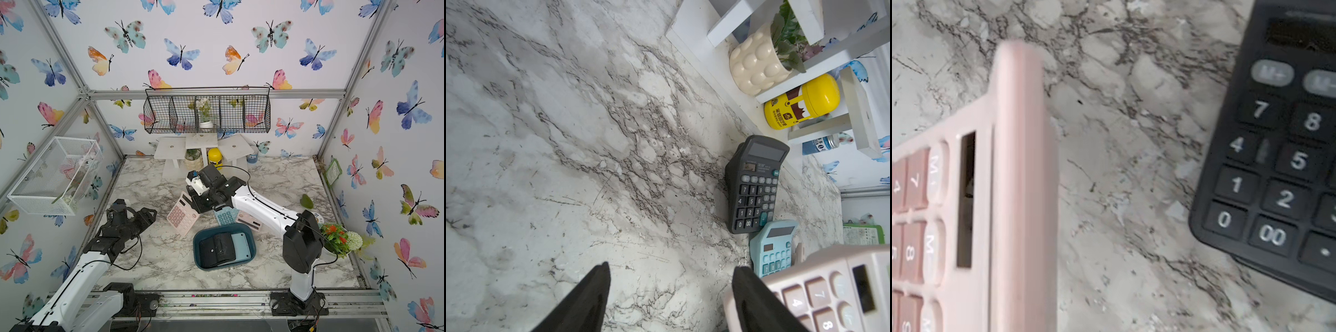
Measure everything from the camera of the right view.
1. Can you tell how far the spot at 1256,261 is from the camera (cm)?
24.3 centimetres
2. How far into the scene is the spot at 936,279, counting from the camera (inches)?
4.7 inches
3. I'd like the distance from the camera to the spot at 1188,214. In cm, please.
27.7 centimetres
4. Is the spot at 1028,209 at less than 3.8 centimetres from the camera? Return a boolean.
false
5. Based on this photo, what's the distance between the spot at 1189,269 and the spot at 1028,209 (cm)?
20.3 centimetres
